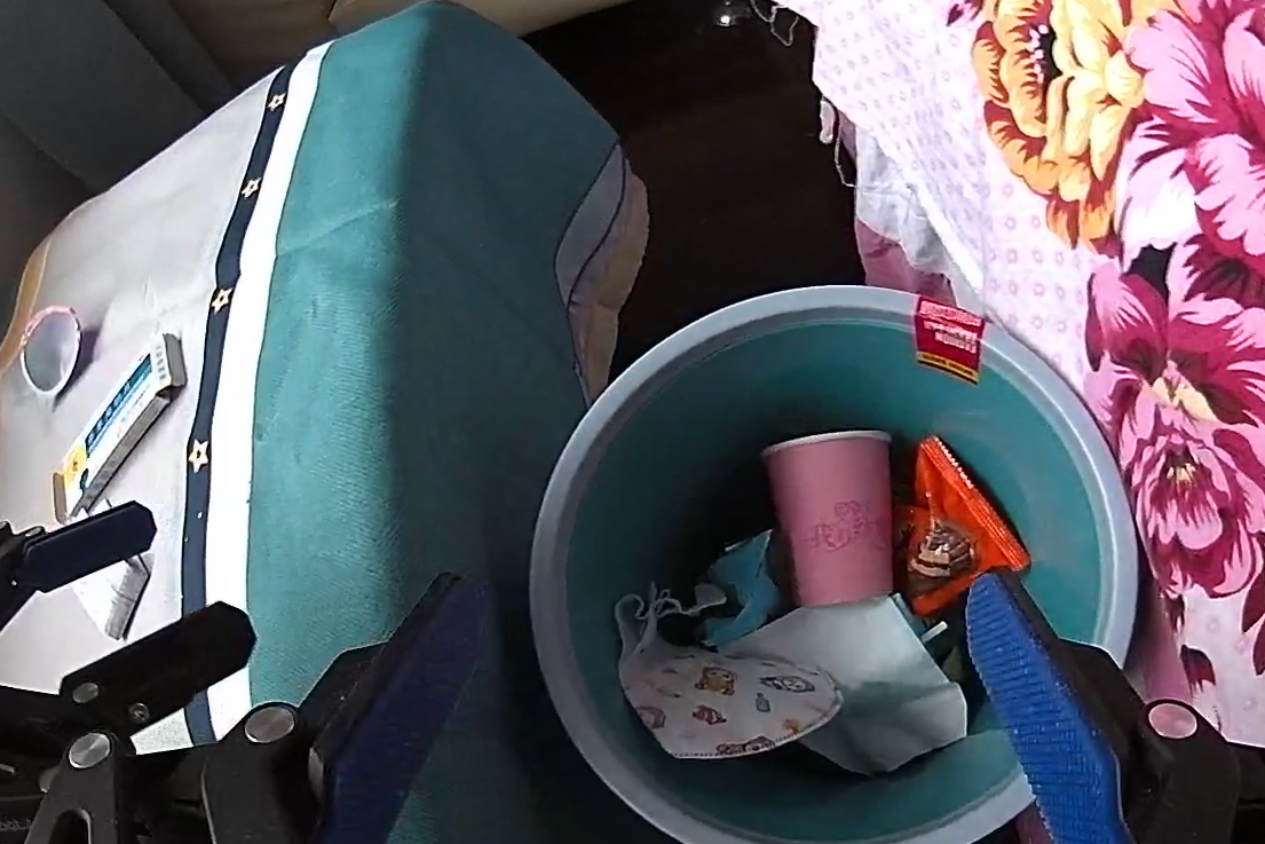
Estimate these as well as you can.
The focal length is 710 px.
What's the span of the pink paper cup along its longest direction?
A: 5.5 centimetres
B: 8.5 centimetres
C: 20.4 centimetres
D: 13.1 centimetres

B: 8.5 centimetres

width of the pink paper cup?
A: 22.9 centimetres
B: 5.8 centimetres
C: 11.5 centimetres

B: 5.8 centimetres

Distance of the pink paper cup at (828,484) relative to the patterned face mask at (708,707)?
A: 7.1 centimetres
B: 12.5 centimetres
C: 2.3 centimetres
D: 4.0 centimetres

B: 12.5 centimetres

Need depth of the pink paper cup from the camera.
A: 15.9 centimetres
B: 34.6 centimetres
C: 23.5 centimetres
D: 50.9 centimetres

B: 34.6 centimetres

